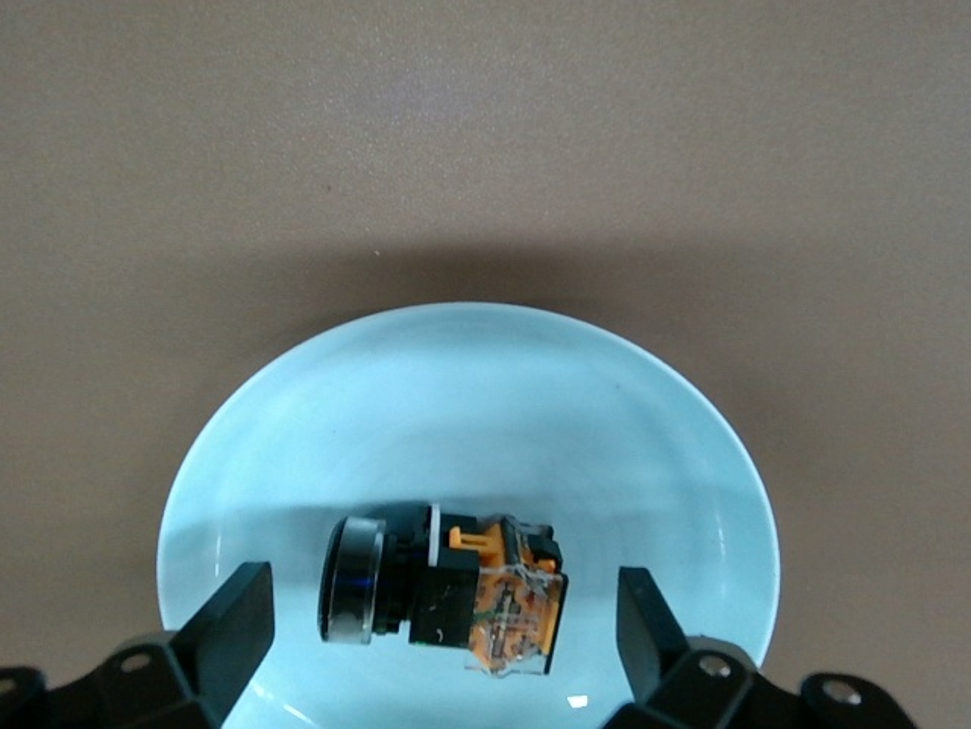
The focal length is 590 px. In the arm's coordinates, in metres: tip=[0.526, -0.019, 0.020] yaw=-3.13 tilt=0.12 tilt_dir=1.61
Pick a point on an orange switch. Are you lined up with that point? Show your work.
Orange switch: at (448, 596)
Spot straight below the gripper: (450, 580)
Error right in the image ≈ 0.000 m
Error up in the image ≈ 0.000 m
Image right, in the arm's axes = (cos(yaw), sin(yaw)) = (cos(-3.13), sin(-3.13)) = (-1.000, -0.012)
Image up, in the arm's axes = (-sin(yaw), cos(yaw)) = (0.012, -1.000)
Move = error right × image right + error up × image up = 0.000 × (-1.000, -0.012) + 0.000 × (0.012, -1.000) = (0.000, 0.000) m
Goal = tip + move = (0.526, -0.019) + (0.000, 0.000) = (0.526, -0.019) m
Distance to move = √(0.000² + 0.000²) = 0.000 m
Lined up (within 0.02 m)? 0.000 < 0.02, so yes
